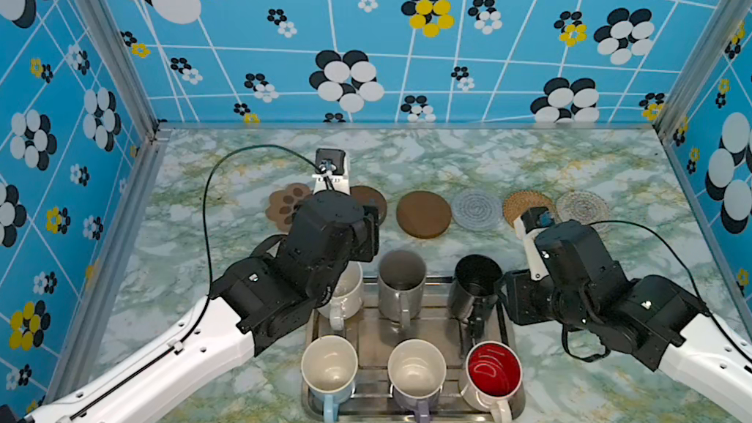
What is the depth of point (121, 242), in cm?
106.2
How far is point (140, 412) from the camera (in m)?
0.442
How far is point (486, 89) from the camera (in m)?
1.205
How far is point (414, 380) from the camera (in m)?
0.869
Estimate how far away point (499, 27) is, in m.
1.079
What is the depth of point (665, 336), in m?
0.507
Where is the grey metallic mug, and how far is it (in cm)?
(400, 274), 88.8 cm
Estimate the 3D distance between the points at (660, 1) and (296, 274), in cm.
89.2
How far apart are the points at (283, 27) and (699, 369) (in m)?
0.894
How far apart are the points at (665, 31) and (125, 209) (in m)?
1.170
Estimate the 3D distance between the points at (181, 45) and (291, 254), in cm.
72.4
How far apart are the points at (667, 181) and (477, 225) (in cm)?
43.1
